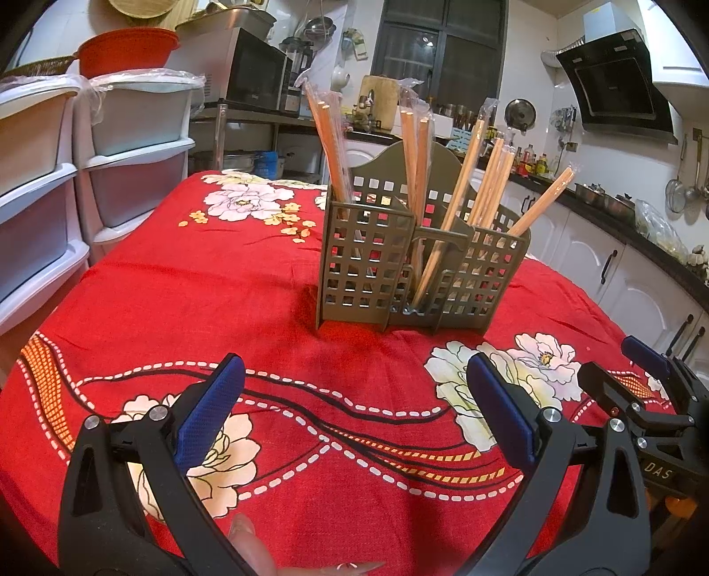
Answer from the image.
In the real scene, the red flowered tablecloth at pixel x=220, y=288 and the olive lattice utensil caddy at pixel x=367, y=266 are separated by 14.2 centimeters, point to point.
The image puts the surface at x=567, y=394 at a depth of 18.3 centimeters.
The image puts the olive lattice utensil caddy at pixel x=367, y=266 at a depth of 20.9 centimeters.
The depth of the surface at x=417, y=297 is 23.6 centimeters.
